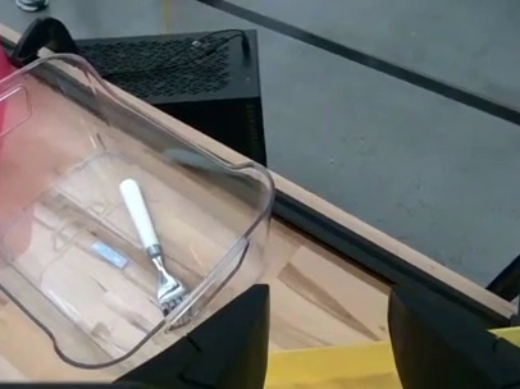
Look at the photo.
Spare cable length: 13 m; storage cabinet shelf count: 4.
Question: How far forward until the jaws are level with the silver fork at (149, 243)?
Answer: 242 millimetres

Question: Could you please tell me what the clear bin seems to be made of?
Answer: It seems to be made of transparent plastic.

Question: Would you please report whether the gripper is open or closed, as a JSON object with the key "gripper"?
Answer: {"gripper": "open"}

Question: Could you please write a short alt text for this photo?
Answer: A white-handled fork lies in a clear bin on a wooden tabletop, seen from above a gripper's dark fingers.

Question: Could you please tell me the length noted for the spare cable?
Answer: 13 m

